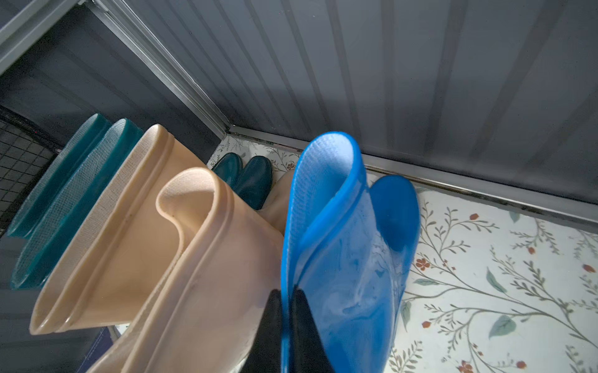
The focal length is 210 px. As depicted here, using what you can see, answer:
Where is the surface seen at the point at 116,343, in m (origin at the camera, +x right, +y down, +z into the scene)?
(-0.092, 0.080, 0.111)

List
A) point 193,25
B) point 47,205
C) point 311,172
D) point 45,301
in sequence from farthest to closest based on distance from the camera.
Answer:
point 193,25, point 47,205, point 45,301, point 311,172

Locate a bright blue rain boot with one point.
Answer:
(340, 258)

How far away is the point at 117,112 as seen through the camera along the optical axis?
459 millimetres

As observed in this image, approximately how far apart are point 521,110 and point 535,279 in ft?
0.590

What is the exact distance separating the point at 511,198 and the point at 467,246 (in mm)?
87

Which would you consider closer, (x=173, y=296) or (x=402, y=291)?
(x=173, y=296)

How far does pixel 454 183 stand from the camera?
31.7 cm

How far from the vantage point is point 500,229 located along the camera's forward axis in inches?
10.67

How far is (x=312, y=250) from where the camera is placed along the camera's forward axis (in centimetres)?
9.1

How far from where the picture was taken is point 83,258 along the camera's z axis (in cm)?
15.7

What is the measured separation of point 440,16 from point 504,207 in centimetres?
24.7

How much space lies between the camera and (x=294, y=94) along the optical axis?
0.376 m

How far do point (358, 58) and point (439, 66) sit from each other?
0.086m

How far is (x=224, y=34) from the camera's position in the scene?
0.338 meters

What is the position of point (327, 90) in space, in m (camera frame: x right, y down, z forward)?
(0.058, -0.135, 0.326)

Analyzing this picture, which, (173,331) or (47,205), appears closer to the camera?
(173,331)

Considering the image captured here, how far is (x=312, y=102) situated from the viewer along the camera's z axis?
36.9 cm
